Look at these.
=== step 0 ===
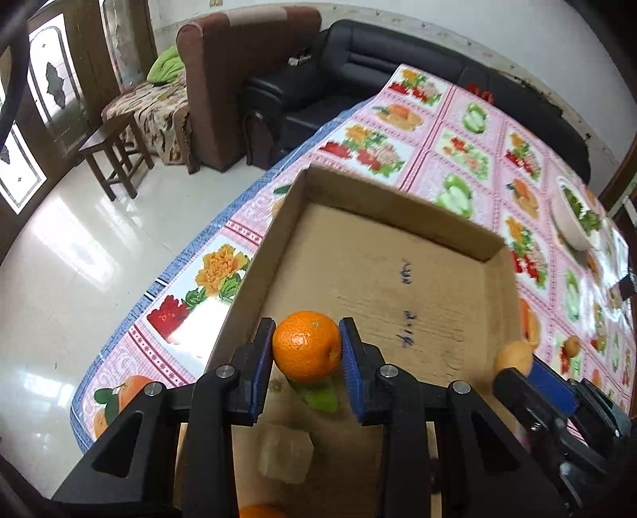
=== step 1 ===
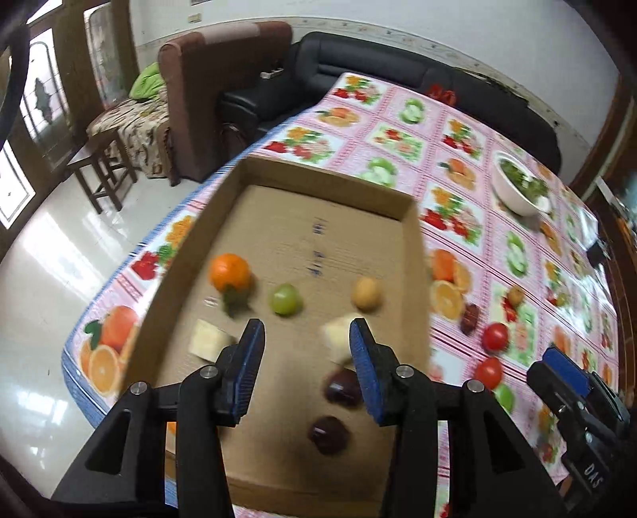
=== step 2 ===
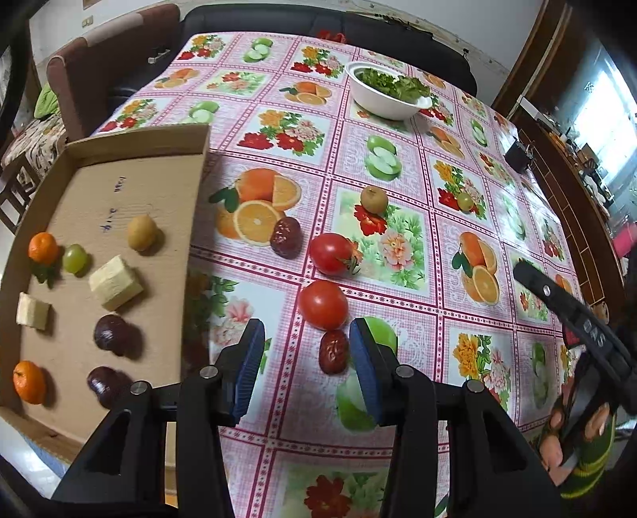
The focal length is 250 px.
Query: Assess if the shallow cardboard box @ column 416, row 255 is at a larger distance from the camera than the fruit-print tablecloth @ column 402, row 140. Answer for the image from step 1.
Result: No.
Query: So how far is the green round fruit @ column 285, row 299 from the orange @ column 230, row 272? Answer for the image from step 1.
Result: Somewhere around 47 mm.
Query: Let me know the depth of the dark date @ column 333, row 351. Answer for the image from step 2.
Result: It's about 151 mm away.
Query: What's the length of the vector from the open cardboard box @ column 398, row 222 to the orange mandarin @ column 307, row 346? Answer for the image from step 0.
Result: Straight line: 152 mm.
